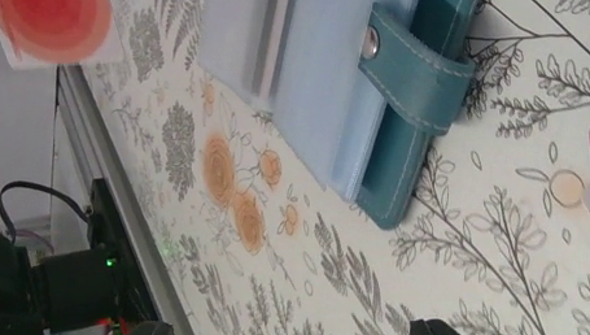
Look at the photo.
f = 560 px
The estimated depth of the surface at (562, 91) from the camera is 13.5 cm.
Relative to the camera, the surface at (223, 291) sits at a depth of 31.9 cm.
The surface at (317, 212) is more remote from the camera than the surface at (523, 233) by 8.2 cm.
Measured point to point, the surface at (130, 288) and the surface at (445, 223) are 33.1 cm apart.
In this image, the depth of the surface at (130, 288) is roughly 44.1 cm.
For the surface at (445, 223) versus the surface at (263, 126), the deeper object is the surface at (263, 126).
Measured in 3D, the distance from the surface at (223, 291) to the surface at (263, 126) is 10.9 cm.
